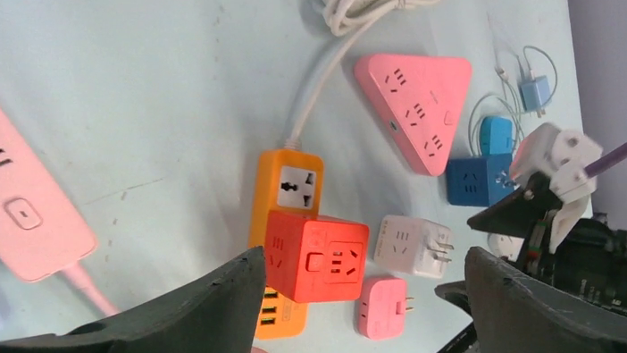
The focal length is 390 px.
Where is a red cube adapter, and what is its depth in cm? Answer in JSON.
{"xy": [317, 245], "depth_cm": 27.1}
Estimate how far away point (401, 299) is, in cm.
43.1
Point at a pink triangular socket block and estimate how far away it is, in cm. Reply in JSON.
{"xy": [414, 86], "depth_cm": 40.0}
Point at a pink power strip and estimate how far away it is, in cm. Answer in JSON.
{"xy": [41, 238], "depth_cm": 22.6}
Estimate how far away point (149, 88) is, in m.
0.283
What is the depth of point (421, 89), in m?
0.404
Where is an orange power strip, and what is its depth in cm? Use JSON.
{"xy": [291, 169], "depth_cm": 32.2}
